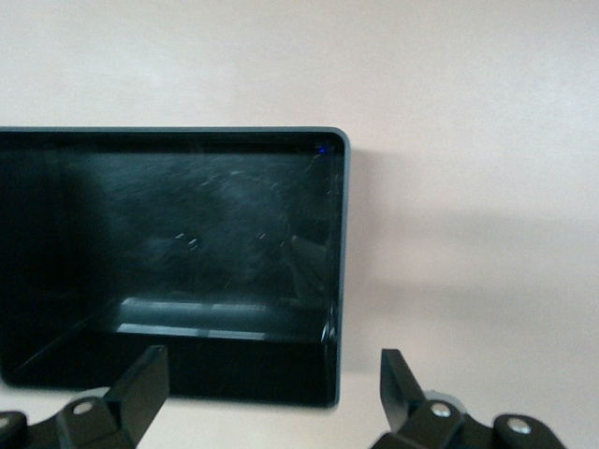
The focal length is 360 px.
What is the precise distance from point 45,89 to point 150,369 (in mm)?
373

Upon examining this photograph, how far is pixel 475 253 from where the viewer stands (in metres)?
0.374

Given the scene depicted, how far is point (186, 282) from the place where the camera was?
394 millimetres

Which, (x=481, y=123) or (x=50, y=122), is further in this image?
(x=50, y=122)

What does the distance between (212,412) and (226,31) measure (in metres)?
0.429

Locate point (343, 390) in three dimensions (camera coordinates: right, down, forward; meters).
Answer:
(0.048, 0.192, 0.420)

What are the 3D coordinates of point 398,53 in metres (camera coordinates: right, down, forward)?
(0.091, -0.162, 0.339)

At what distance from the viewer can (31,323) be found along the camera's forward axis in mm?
339

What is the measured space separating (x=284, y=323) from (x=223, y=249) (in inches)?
4.07

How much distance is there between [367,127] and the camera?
35.5cm

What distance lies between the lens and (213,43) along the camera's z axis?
34.9cm

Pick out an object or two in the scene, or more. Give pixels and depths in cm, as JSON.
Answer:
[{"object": "box", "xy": [342, 235], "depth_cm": 28.8}]

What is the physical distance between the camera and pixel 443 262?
1.241 ft

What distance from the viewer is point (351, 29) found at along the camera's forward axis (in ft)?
1.106

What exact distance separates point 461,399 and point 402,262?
18.0 centimetres

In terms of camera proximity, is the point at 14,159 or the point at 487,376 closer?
the point at 14,159

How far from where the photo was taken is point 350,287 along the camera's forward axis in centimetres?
39.3

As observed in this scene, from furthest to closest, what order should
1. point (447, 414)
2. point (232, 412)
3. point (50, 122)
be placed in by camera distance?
1. point (232, 412)
2. point (50, 122)
3. point (447, 414)
